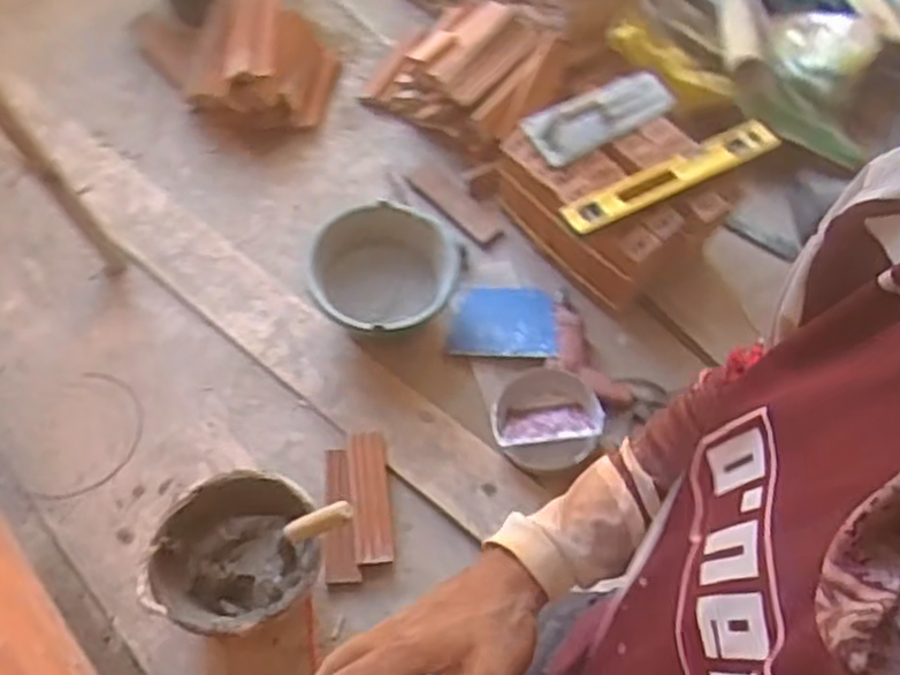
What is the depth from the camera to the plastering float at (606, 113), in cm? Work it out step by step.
Edges: (534, 148), (662, 83)
Physical size parallel to the image plane ≈ 26.5 cm
Apparent size = √((662 − 534)² + (148 − 83)²) = 144 px
Focal length ≈ 830 px
Depth = focal length × physical size ÷ apparent size = 830 × 26.5 ÷ 144 = 152.7 cm
